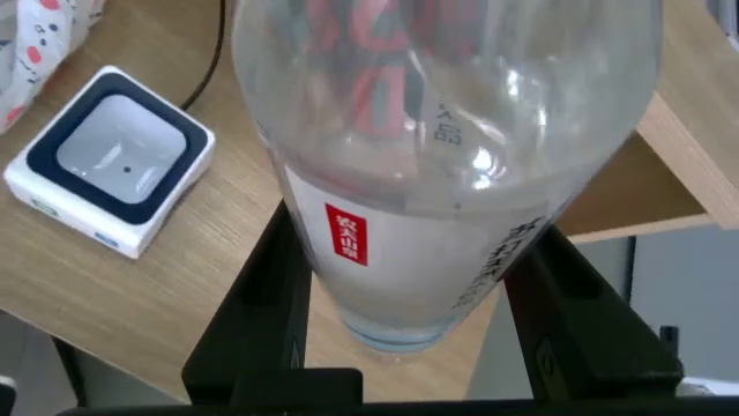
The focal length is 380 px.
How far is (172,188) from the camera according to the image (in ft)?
0.968

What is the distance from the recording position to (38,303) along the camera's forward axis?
286 millimetres

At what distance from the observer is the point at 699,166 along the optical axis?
0.812ft

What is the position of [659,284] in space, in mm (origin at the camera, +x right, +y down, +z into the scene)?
(1320, 354, 1679)

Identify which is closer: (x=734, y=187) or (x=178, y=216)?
(x=734, y=187)

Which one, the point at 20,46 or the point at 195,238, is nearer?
the point at 20,46

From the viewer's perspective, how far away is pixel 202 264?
0.347m

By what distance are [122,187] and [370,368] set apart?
28.2 cm

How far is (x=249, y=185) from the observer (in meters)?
0.383

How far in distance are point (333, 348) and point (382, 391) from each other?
0.249 feet

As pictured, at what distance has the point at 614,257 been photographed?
69.78 inches

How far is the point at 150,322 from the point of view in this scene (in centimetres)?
31.9

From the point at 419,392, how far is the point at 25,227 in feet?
1.309

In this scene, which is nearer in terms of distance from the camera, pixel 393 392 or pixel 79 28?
pixel 79 28

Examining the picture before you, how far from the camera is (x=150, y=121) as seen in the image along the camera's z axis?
0.968 ft

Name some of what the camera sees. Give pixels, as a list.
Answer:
- label (345, 231)

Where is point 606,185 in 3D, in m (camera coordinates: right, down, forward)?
(0.286, -0.025, 0.446)

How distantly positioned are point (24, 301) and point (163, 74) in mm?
222
